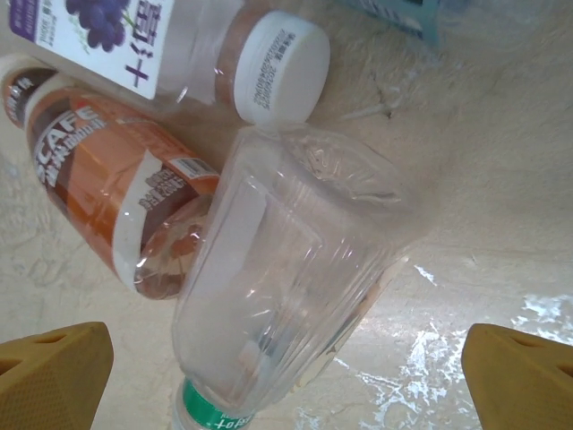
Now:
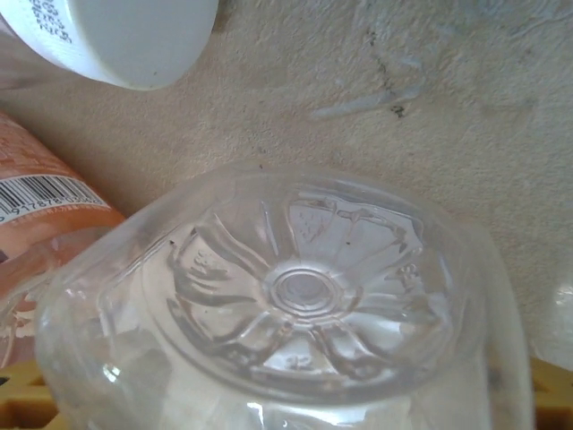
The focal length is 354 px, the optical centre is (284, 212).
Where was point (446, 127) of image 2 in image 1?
[414, 123]
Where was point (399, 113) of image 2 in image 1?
[389, 116]
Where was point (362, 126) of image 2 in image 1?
[368, 124]
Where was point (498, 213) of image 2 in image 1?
[444, 171]
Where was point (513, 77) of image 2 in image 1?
[446, 96]
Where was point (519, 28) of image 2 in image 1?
[446, 73]
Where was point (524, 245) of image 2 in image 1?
[459, 188]
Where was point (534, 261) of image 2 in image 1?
[465, 198]
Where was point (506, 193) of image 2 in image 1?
[447, 158]
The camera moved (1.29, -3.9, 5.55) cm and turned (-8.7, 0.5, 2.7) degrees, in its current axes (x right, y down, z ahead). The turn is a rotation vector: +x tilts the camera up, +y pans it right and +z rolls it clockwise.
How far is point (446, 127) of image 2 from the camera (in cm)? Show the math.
Same point in image 1: (414, 123)
Lens distortion: small
Corrected for the turn = (414, 123) rotated by (8.7, -0.5, -2.7) degrees = (411, 57)
Parallax in y = 57 - 127 = -70 px
Pixels from centre = 57 - 212 = -155 px
Depth = (focal length * move down - pixels from centre * move ahead) / parallax = (354 * (-3.9) - (-155) * 5.55) / (-70) = (-1380.6 - (-860.25)) / (-70) = -520.35 / (-70) = 7.4 cm
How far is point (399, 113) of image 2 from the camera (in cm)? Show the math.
Same point in image 1: (389, 116)
Lens distortion: small
Corrected for the turn = (389, 116) rotated by (8.7, -0.5, -2.7) degrees = (385, 51)
Parallax in y = 51 - 113 = -62 px
Pixels from centre = 51 - 212 = -161 px
Depth = (focal length * move down - pixels from centre * move ahead) / parallax = (354 * (-3.9) - (-161) * 5.55) / (-62) = (-1380.6 - (-893.55)) / (-62) = -487.05 / (-62) = 7.9 cm
